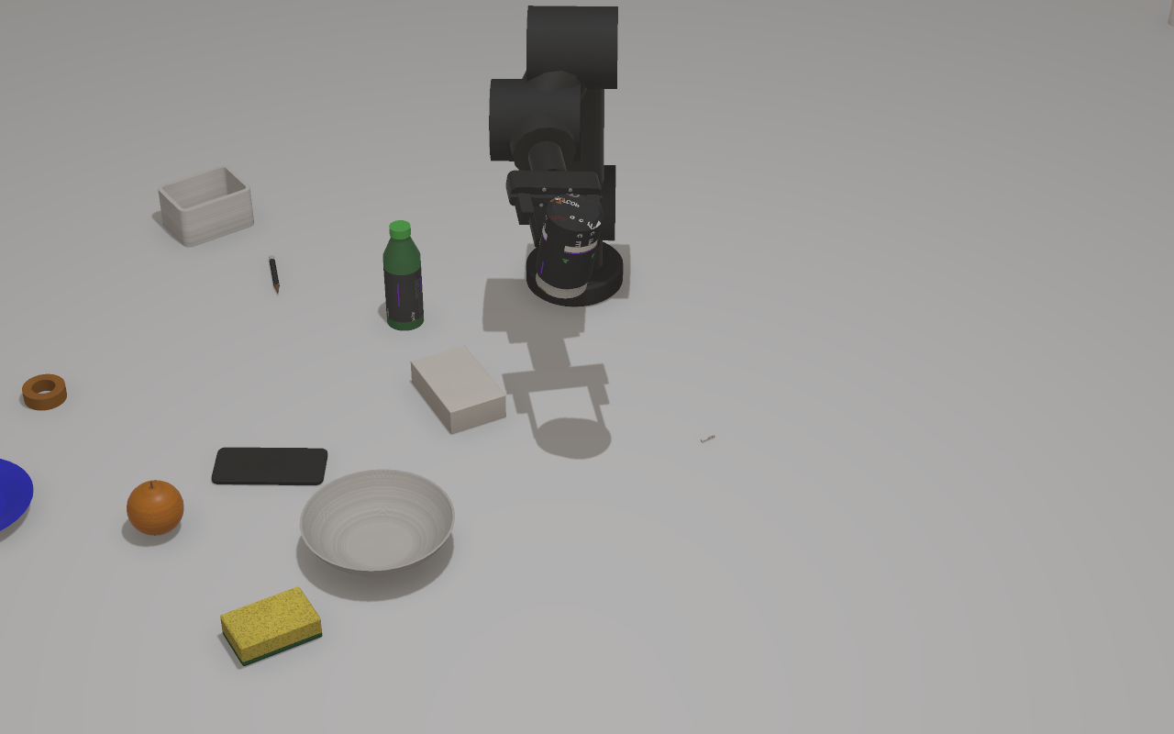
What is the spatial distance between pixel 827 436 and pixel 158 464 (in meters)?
0.890

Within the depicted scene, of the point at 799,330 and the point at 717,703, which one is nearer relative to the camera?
the point at 717,703

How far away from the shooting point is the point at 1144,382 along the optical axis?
2839mm

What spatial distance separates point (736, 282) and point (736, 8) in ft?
2.929

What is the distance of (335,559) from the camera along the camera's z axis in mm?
2524

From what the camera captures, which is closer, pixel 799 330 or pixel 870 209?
pixel 799 330

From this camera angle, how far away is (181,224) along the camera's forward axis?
3.084m

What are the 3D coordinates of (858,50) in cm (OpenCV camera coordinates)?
(48.0, -56.0, 361.9)

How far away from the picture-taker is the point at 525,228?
314.9cm

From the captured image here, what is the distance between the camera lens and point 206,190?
3175 mm

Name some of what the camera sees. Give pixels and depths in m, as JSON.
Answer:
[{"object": "bowl", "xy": [377, 522], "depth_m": 2.590}, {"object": "bottle", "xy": [403, 279], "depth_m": 2.879}]

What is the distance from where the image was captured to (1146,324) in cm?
295.1

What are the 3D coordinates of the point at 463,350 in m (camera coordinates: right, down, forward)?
(-0.171, -0.024, 2.830)

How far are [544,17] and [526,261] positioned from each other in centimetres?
51.7

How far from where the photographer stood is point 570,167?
2.831 metres

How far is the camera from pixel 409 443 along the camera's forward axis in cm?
272.5

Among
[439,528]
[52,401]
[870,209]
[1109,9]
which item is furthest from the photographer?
[1109,9]

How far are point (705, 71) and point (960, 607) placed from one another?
4.507 ft
